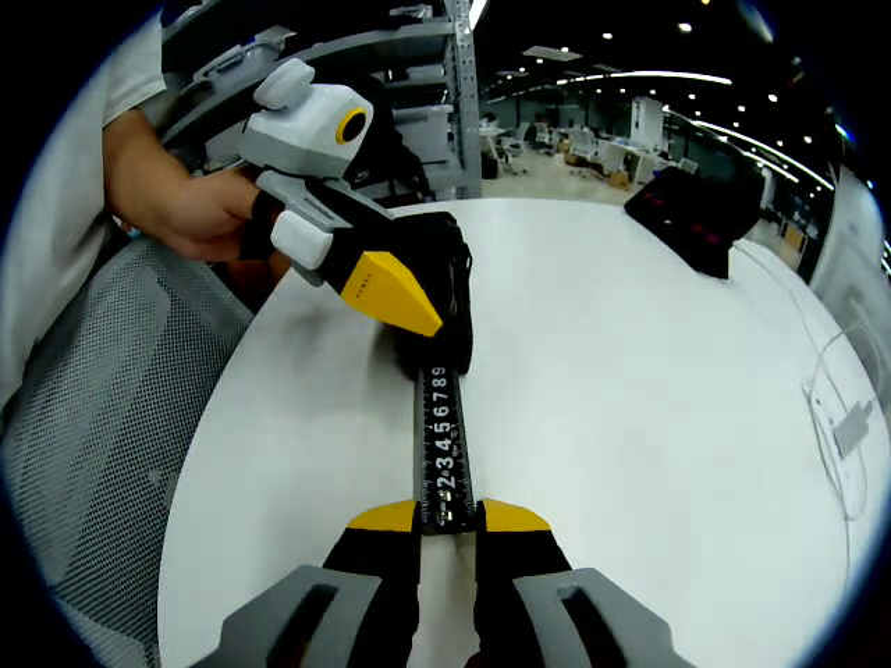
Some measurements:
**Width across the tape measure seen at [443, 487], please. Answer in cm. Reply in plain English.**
It's about 2.1 centimetres across.

